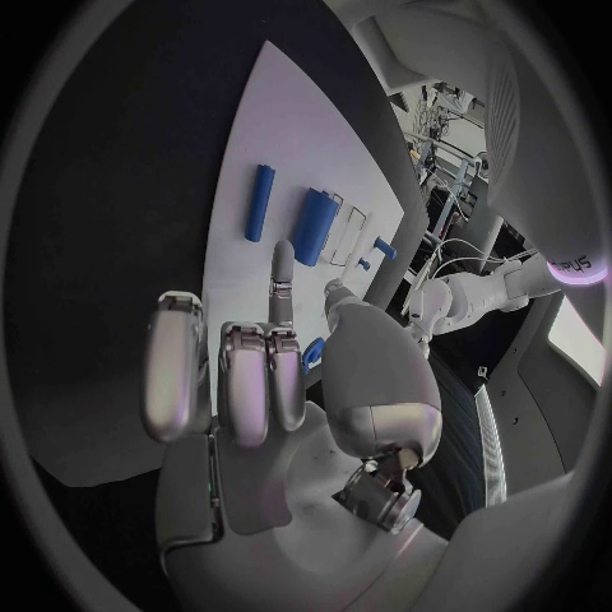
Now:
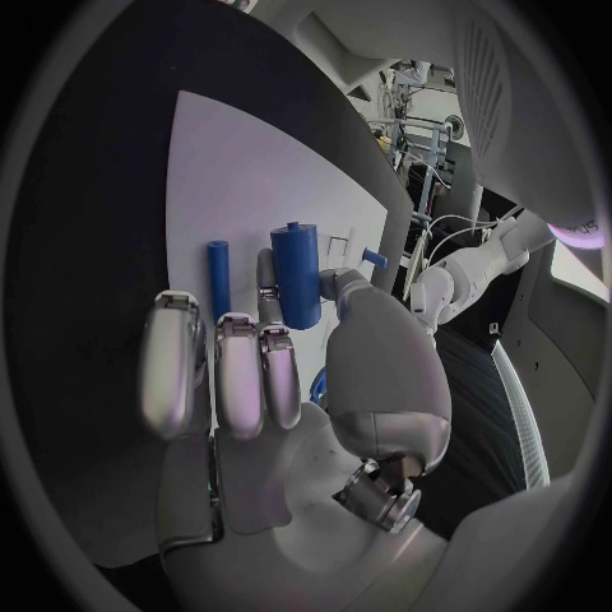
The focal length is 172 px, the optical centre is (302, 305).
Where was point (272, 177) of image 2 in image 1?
[318, 139]
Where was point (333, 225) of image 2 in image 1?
[356, 201]
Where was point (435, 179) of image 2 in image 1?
[455, 207]
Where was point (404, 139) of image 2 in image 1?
[433, 160]
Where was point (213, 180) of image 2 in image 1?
[275, 120]
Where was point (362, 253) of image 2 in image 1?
[375, 240]
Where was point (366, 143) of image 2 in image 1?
[397, 144]
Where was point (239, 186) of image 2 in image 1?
[292, 134]
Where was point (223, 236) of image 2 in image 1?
[273, 166]
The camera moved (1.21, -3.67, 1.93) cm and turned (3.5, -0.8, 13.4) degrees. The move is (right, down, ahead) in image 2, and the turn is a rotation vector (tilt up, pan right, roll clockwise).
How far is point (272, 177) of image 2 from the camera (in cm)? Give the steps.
Match in image 1: (318, 139)
Lens distortion: too large to triangulate
Depth: about 12.0 cm
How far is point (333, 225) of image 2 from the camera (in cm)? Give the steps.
Match in image 1: (356, 201)
Lens distortion: too large to triangulate
Depth: about 19.8 cm
